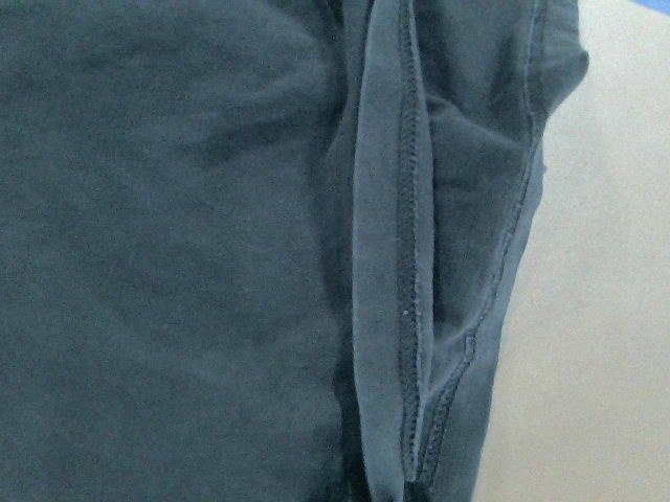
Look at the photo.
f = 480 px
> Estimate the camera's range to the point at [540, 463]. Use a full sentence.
Measured from the camera, the point at [540, 463] is 7.2 inches away.
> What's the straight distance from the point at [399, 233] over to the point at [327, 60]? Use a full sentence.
The direct distance between the point at [399, 233] and the point at [327, 60] works out to 3.0 inches.
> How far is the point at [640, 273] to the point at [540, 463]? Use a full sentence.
Between the point at [640, 273] and the point at [540, 463], the distance is 3.6 inches.
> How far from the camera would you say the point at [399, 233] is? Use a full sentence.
The image puts the point at [399, 233] at a depth of 6.7 inches.
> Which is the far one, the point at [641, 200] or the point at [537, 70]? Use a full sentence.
For the point at [641, 200] versus the point at [537, 70], the deeper object is the point at [641, 200].
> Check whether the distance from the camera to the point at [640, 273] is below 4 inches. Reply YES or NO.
NO
